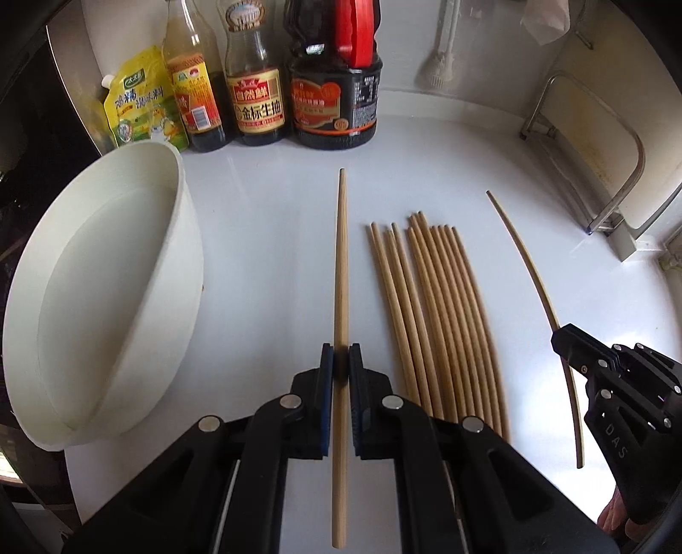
Point to a white counter. If something is missing from the image, reply "absent".
Answer: (264,238)
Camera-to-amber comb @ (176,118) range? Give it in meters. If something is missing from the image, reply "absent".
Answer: absent
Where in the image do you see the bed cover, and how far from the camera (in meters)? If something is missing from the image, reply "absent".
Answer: absent
Can you tell how far the chopstick @ (341,255) is from the camera? Give it in meters. If something is missing from the image, reply "absent".
Answer: The distance from the camera to the chopstick @ (341,255) is 0.156 m.
What is the distance between the camera and pixel (437,469)? Give it in meters.
Answer: Pixel (437,469) is at a depth of 0.049 m.
